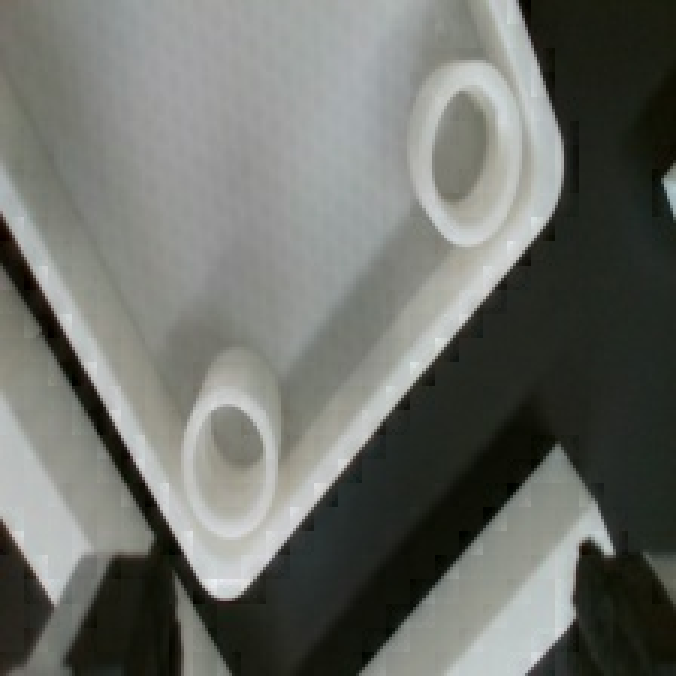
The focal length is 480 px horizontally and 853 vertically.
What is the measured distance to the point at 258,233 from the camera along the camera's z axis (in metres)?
0.185

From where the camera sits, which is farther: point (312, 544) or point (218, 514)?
point (312, 544)

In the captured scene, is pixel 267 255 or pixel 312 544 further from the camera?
pixel 312 544

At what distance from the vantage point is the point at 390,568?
212 mm

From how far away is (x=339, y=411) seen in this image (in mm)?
188

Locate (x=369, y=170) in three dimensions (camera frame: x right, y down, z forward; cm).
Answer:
(1.0, -3.5, 18.2)

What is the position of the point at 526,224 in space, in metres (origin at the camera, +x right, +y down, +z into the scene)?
(0.061, -0.020, 0.158)

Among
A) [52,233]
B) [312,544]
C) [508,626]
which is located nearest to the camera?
[52,233]

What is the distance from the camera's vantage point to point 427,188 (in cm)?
15.9

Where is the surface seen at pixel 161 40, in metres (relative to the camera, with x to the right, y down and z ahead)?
(-0.065, -0.059, 0.172)

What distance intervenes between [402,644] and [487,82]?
0.132m

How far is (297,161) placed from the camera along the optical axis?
0.593 feet

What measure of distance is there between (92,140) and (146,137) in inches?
0.78

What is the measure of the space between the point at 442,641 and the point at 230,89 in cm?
14.6

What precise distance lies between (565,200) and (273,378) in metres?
0.123

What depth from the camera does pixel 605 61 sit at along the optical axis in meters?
0.181

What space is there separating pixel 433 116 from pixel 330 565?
118mm

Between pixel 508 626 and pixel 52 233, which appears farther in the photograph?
pixel 508 626

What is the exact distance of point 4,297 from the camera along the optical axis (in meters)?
0.171

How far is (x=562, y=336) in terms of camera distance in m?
0.198

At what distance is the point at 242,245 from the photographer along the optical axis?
0.607 feet

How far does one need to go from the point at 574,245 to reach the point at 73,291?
0.616ft

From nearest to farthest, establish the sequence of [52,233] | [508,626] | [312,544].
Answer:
[52,233]
[508,626]
[312,544]
